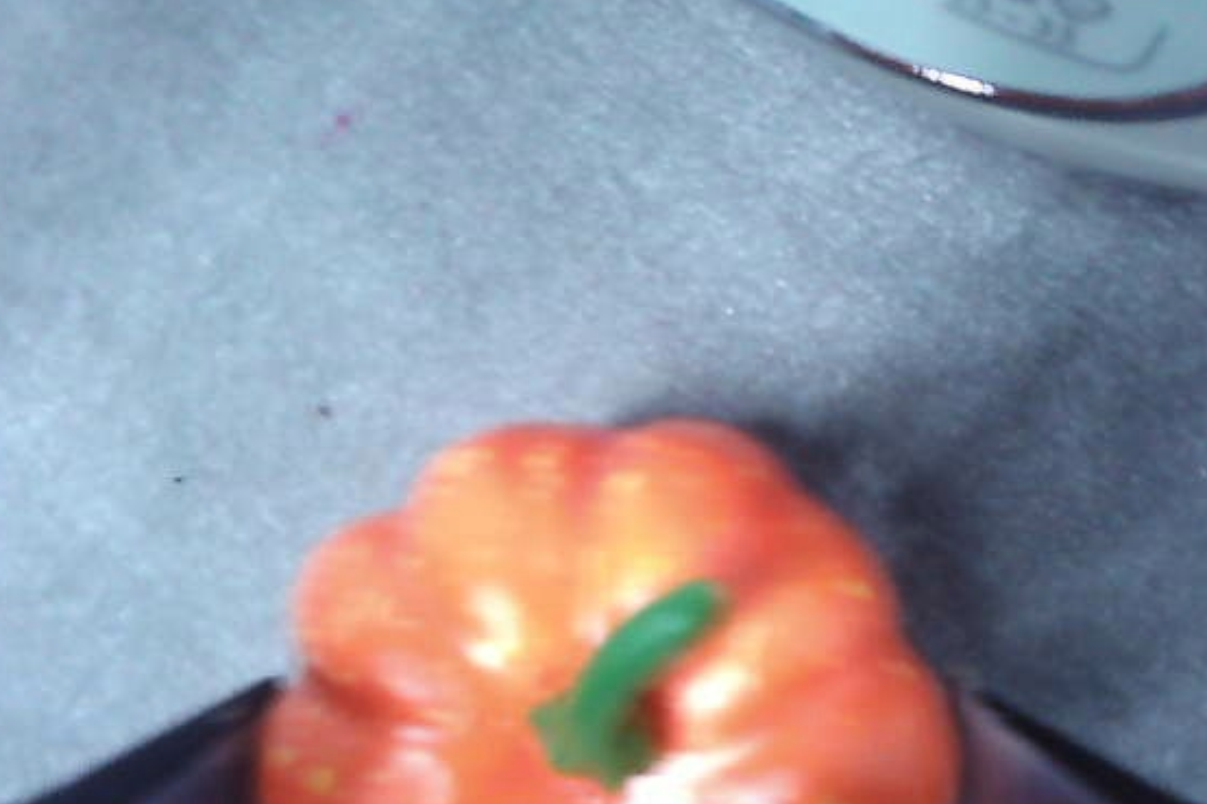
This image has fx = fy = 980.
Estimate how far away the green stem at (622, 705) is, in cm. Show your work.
Actual size ≈ 2.1 cm
Endpoints: (559, 767), (720, 611)
Apparent size = √((720 - 559)² + (767 - 611)²) = 224 px
Distance = focal length × actual size / apparent size = 980 × 2.1 / 224 = 9.2 cm
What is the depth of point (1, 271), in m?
0.18
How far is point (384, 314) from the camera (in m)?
0.16
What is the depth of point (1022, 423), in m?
0.14
